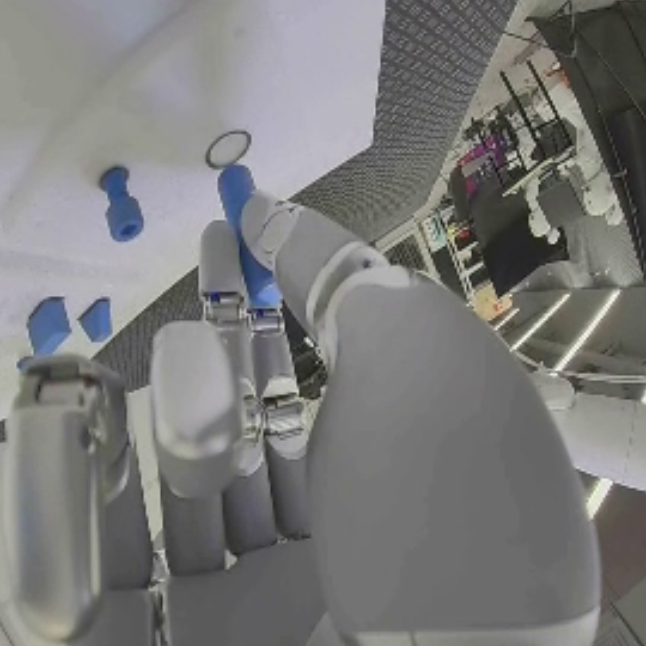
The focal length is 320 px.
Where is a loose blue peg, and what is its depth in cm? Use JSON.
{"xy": [120, 202], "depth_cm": 9.6}
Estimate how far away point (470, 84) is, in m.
0.211
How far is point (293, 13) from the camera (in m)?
0.088
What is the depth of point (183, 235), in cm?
17.5
